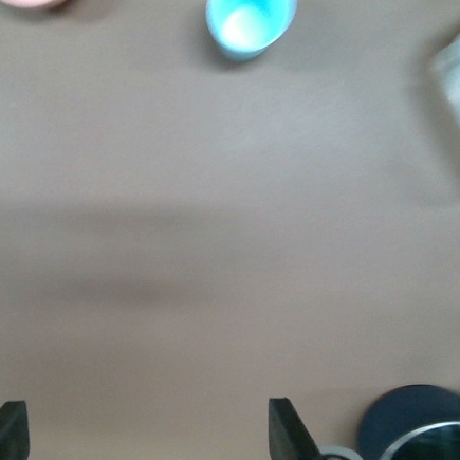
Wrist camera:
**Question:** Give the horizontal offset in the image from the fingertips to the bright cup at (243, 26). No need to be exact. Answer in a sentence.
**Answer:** Measured sideways from the fingers, the position of the bright cup at (243, 26) is 87 mm right.

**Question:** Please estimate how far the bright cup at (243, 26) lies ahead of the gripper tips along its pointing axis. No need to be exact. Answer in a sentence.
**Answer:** Along where the gripper points, the separation between its tips and the bright cup at (243, 26) is 319 mm.

